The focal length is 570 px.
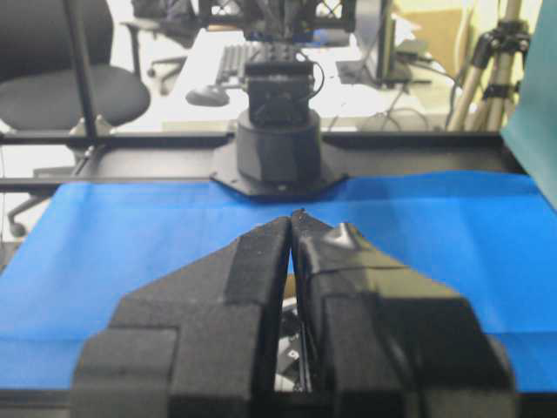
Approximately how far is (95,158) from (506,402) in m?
0.94

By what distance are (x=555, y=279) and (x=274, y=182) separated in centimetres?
38.8

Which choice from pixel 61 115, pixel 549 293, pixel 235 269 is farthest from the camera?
pixel 61 115

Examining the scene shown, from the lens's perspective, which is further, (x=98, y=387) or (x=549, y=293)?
(x=549, y=293)

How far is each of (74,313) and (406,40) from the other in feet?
3.98

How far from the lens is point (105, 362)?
0.257 feet

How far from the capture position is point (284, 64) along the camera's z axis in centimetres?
80.1

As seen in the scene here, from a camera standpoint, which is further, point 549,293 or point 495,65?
point 495,65

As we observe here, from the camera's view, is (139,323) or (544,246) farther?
(544,246)

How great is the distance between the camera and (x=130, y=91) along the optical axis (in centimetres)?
217.9

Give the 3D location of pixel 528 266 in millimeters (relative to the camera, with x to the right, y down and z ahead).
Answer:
(298, 59, 665)

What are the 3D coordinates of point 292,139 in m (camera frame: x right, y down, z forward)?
(0.025, -0.110, 0.803)

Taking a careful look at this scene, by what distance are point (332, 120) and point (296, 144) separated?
0.46m

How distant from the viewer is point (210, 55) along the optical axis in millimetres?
1655

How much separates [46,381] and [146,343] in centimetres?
49.0

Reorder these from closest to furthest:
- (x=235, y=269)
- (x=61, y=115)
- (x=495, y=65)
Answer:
(x=235, y=269) < (x=495, y=65) < (x=61, y=115)

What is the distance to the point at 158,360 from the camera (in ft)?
0.26

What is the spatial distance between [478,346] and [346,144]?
932 millimetres

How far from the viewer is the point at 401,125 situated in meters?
1.27

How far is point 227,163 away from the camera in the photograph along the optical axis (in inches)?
34.84

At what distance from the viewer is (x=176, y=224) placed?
749mm

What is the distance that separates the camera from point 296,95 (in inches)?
31.77

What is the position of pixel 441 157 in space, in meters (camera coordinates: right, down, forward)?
(0.279, -0.100, 0.948)
